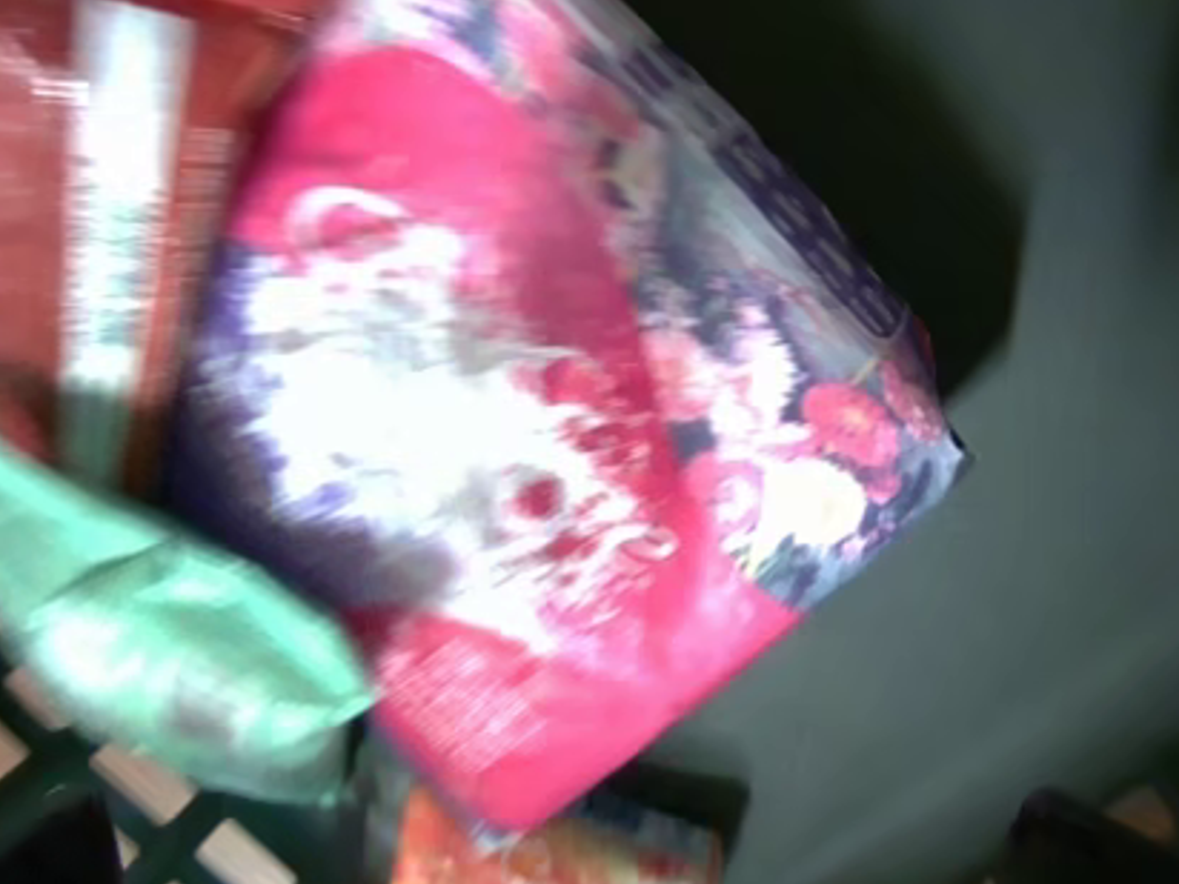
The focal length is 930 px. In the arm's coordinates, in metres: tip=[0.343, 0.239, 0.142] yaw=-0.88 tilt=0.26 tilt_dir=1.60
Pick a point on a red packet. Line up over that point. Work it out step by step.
Red packet: pixel (84, 95)
Spot straight below the gripper: (623, 612)
Error right in the picture ≈ -0.075 m
Error up in the picture ≈ 0.077 m
Picture right, in the arm's axes = (cos(yaw), sin(yaw)) = (cos(-0.88), sin(-0.88)) = (0.637, -0.771)
Picture up, in the arm's axes = (-sin(yaw), cos(yaw)) = (0.771, 0.637)
Move = error right · picture right + error up · picture up = -0.075 · (0.637, -0.771) + 0.077 · (0.771, 0.637) = (0.012, 0.107) m
Target = tip + move = (0.343, 0.239) + (0.012, 0.107) = (0.355, 0.346) m
Length of the move = √(0.012² + 0.107²) = 0.108 m
Lined up to begin with (within 0.02 m)? 0.108 ≥ 0.02, so no
